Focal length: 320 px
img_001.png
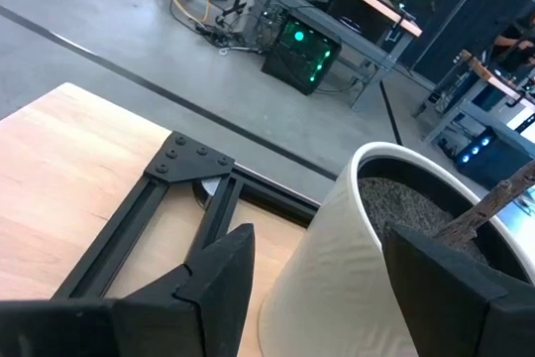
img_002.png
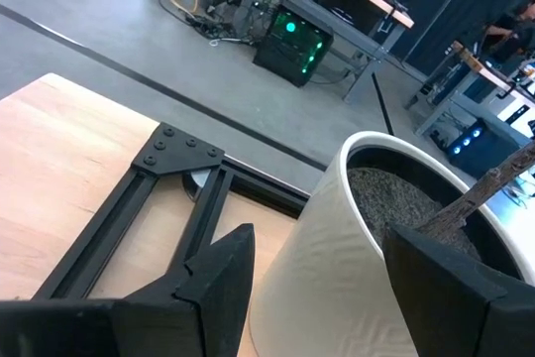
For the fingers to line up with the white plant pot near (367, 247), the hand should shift 1.9 cm to the right.
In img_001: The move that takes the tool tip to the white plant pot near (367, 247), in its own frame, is 2.0 cm to the right, 1.2 cm down and 1.3 cm forward.
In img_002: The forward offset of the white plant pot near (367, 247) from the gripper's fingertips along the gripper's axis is 0.8 cm.
